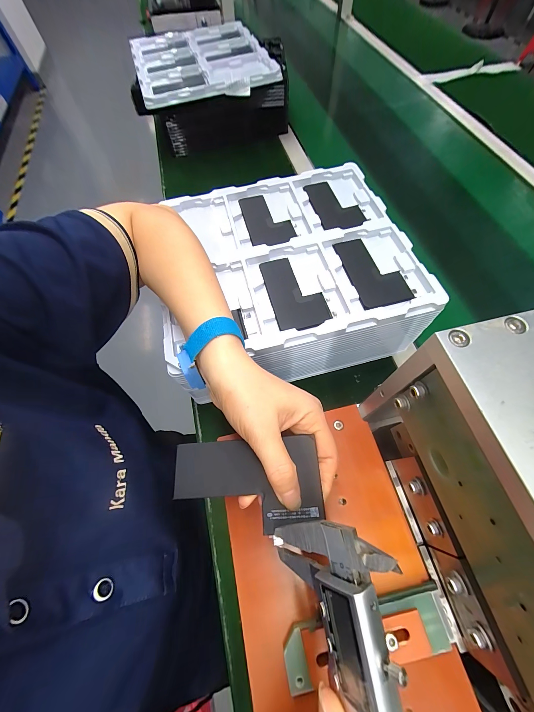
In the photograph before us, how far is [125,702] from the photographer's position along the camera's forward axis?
164mm

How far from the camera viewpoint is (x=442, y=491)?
0.517ft

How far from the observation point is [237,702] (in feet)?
0.834

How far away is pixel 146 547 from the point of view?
0.665ft

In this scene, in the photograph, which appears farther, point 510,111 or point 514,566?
point 510,111

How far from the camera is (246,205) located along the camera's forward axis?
401 mm

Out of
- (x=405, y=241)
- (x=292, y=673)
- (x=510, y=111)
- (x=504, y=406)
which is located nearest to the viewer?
(x=504, y=406)

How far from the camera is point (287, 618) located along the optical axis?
0.187 meters

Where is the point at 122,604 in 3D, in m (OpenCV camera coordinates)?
(-0.098, 0.168, 0.179)

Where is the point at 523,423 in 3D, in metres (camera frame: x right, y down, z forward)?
(0.108, 0.028, 0.111)

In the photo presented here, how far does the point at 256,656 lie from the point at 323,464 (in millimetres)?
140

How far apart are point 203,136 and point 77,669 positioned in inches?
34.87

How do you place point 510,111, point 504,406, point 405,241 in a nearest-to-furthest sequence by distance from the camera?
1. point 504,406
2. point 405,241
3. point 510,111

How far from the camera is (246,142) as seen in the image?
714mm

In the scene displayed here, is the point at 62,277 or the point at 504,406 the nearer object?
the point at 504,406

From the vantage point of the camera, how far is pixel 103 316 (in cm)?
25.1

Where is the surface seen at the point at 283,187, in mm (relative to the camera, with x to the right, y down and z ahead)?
(26, -255, 402)

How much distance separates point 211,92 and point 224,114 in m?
0.090

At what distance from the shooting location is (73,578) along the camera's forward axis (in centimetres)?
16.5

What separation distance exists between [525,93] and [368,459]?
1069mm

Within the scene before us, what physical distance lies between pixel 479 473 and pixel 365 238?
0.308m

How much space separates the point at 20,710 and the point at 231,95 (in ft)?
2.594

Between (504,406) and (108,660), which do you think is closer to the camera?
(504,406)
